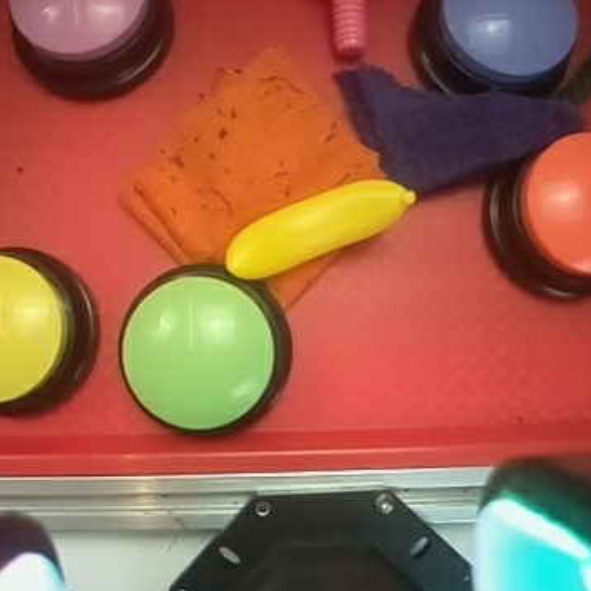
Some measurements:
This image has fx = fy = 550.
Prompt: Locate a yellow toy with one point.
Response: (317, 229)

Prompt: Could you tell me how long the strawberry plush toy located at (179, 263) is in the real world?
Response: No strawberry plush toy in view, so I can't say.

